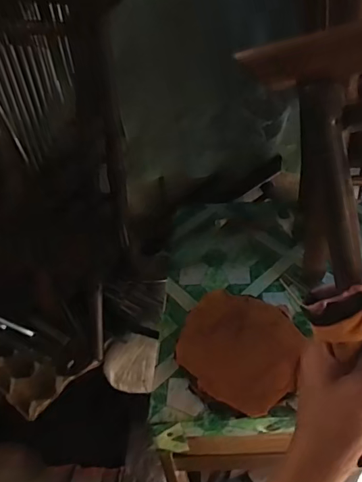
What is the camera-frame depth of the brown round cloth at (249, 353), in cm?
55.2
